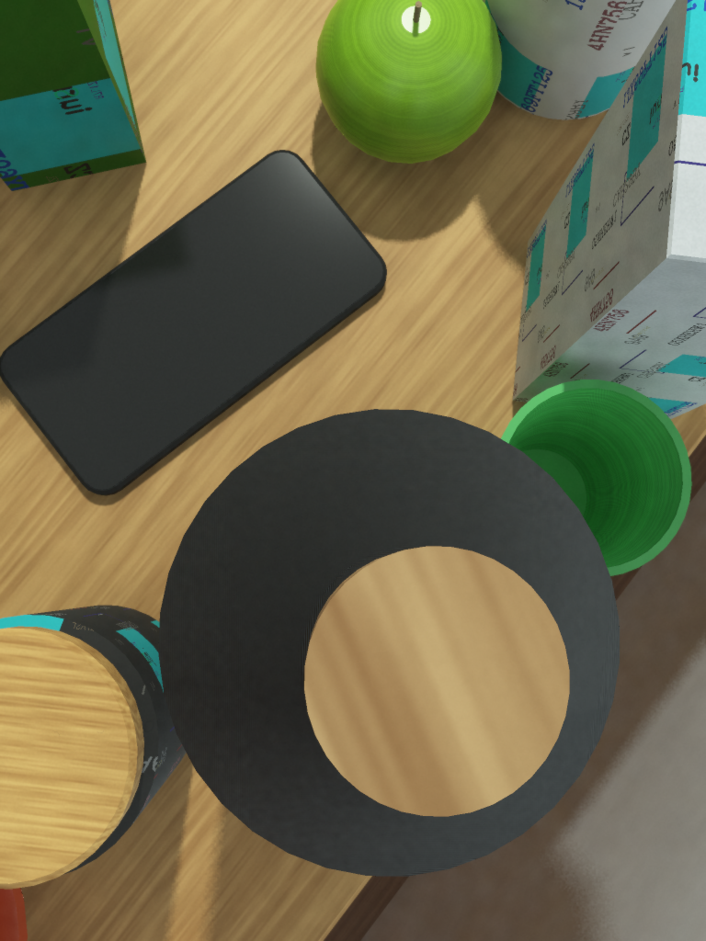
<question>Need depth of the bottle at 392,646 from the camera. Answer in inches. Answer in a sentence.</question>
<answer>The bottle at 392,646 sits about 4.5 inches away.</answer>
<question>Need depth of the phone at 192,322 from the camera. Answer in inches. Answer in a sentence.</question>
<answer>The phone at 192,322 sits about 16.7 inches away.</answer>
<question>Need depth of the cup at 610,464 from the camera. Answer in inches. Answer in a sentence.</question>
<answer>The cup at 610,464 sits about 15.5 inches away.</answer>
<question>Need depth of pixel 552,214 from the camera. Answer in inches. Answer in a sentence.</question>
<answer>Pixel 552,214 sits about 15.4 inches away.</answer>
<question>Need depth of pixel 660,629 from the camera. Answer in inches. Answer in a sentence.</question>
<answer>Pixel 660,629 sits about 41.5 inches away.</answer>
